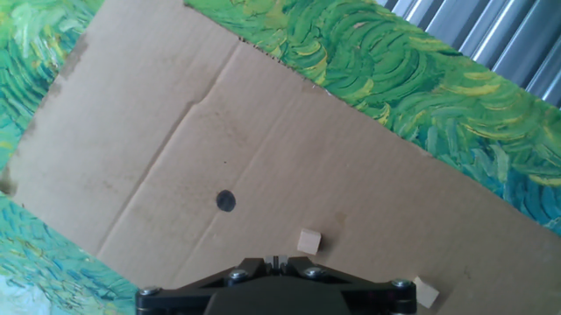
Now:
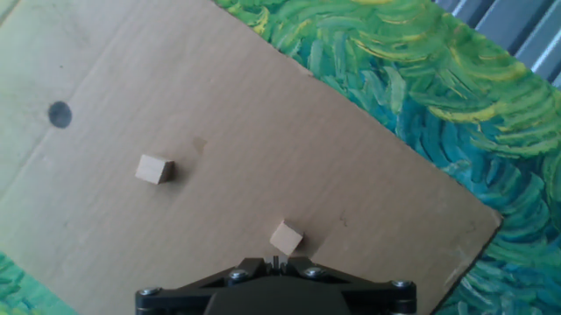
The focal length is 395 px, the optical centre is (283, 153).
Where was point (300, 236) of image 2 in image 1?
[437, 291]
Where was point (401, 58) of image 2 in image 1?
[503, 137]
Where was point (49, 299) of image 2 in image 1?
out of view
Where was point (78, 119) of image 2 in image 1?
[241, 203]
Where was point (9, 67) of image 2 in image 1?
[181, 165]
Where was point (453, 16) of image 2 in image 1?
[543, 101]
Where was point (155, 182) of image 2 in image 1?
[313, 253]
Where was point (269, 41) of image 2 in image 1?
[391, 130]
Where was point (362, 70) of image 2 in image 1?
[472, 148]
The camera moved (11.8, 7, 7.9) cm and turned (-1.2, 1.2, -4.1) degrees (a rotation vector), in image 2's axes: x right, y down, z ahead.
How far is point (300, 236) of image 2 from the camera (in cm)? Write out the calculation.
In image 1: (437, 291)
Lens distortion: small
With the camera's turn undone = (437, 291) rotated by (1.2, -1.2, 4.1) degrees = (417, 291)
Shift in x = 417 − 300 = 117 px
Pixels from centre = 417 − 283 = 134 px
Depth = (focal length × move right − pixels from centre × move ahead) / shift = (395 × 11.8 − 134 × 7.9) / 117 = (4661 − 1058.6) / 117 = 3602.4 / 117 = 30.8 cm
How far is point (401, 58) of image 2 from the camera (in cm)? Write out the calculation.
In image 1: (503, 137)
Lens distortion: small
With the camera's turn undone = (503, 137) rotated by (1.2, -1.2, 4.1) degrees = (493, 144)
Shift in x = 493 − 401 = 92 px
Pixels from centre = 493 − 283 = 210 px
Depth = (focal length × move right − pixels from centre × move ahead) / shift = (395 × 11.8 − 210 × 7.9) / 92 = (4661 − 1659) / 92 = 3002 / 92 = 32.6 cm
